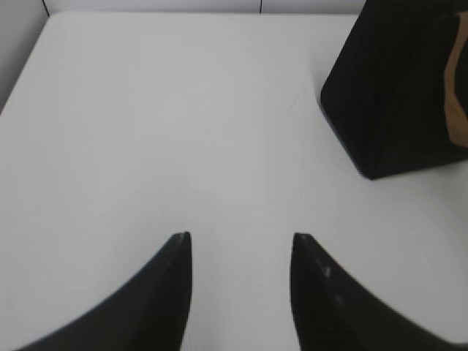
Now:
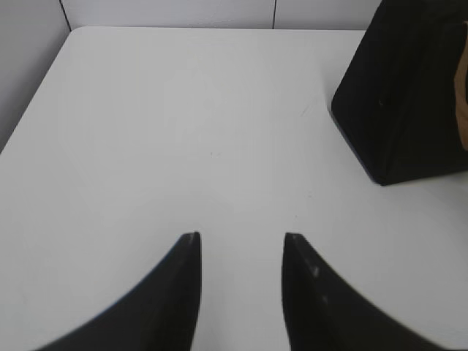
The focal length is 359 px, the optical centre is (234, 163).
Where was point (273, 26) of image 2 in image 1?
[260, 10]
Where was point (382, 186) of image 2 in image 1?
[371, 180]
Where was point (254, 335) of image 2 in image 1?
[246, 334]
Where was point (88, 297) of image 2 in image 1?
[77, 300]
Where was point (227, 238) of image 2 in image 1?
[217, 235]
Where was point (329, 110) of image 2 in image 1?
[318, 102]
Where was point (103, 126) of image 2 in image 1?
[87, 119]
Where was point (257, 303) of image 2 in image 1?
[248, 302]
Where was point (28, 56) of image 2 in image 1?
[5, 46]
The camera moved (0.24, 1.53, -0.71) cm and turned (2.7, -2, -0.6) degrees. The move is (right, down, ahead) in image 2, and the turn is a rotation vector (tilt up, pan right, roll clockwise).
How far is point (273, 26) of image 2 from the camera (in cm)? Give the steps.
In image 1: (260, 10)
Lens distortion: small
Corrected for the turn = (260, 10) rotated by (-2.7, 2, 0.6) degrees = (274, 30)
Parallax in y = 30 - 26 = 4 px, too small to triangulate
Depth ≈ 70.4 cm
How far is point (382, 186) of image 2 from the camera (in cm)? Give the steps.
In image 1: (371, 180)
Lens distortion: small
Corrected for the turn = (371, 180) rotated by (-2.7, 2, 0.6) degrees = (386, 199)
Parallax in y = 199 - 186 = 13 px
Pixels from centre = 199 - 163 = 36 px
Depth = (focal length × move down - pixels from centre × move ahead) / parallax = (359 × 1.53 - 36 × (-0.71)) / 13 = (549.27 - (-25.56)) / 13 = 574.83 / 13 = 44.2 cm
